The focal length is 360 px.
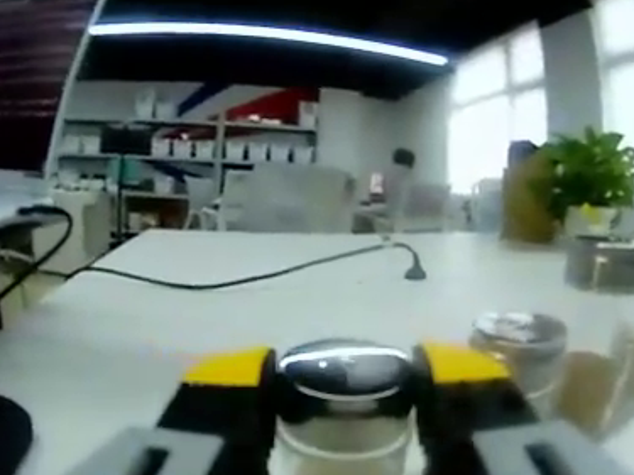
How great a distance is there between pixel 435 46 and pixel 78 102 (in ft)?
17.586

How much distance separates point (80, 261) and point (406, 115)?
5.094 meters

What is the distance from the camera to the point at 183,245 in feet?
2.544

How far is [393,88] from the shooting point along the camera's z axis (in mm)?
5400

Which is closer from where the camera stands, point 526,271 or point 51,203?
point 51,203

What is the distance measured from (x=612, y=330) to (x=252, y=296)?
1.323 ft

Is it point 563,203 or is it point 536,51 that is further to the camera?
point 536,51

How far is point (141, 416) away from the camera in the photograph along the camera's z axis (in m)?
0.182

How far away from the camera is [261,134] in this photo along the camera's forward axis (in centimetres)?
500.3

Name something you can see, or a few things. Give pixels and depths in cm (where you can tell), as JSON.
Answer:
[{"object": "wide white worktop", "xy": [186, 316], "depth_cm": 36.2}, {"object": "black cable", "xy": [237, 279]}, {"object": "clear seasoning bottle", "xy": [342, 443]}]

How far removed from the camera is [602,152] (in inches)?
27.86

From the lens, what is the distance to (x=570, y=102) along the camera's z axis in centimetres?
227.9

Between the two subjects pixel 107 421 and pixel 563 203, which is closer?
pixel 107 421

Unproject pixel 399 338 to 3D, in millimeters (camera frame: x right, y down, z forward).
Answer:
(80, 102, 334)

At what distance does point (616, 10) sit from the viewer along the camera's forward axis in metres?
1.563

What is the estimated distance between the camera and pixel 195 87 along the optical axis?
4.847 m

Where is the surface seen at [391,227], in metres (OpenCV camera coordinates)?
(0.567, -0.074, 2.657)

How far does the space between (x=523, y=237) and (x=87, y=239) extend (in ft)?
11.981
